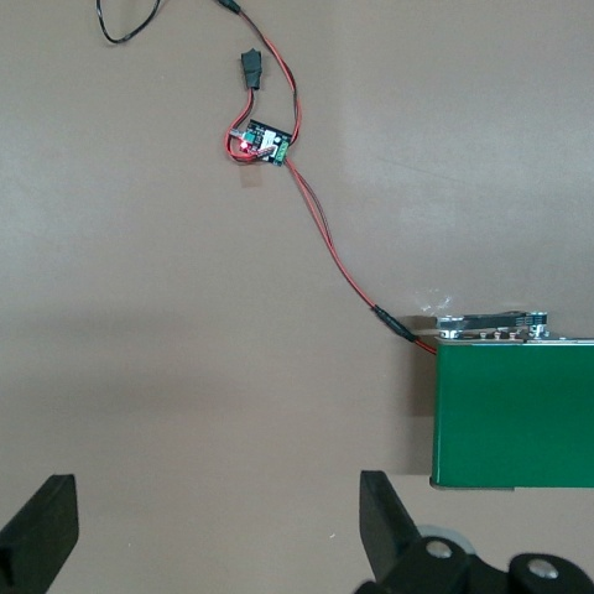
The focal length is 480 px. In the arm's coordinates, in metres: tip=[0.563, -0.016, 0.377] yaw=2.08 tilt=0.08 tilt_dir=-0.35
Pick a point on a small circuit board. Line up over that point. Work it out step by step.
Small circuit board: pixel (265, 139)
Going straight down, the gripper lands at: (262, 309)
Error right in the picture ≈ 0.008 m
Error up in the picture ≈ 0.186 m
Picture right, in the arm's axes = (cos(yaw), sin(yaw)) = (cos(2.08), sin(2.08)) = (-0.487, 0.873)
Picture up, in the arm's axes = (-sin(yaw), cos(yaw)) = (-0.873, -0.487)
Move = error right · picture right + error up · picture up = 0.008 · (-0.487, 0.873) + 0.186 · (-0.873, -0.487) = (-0.166, -0.084) m
Target = tip + move = (0.563, -0.016) + (-0.166, -0.084) = (0.397, -0.100) m
Length of the move = √((-0.166)² + (-0.084)²) = 0.186 m
Lined up before the move (within 0.02 m)? 0.186 ≥ 0.02, so no
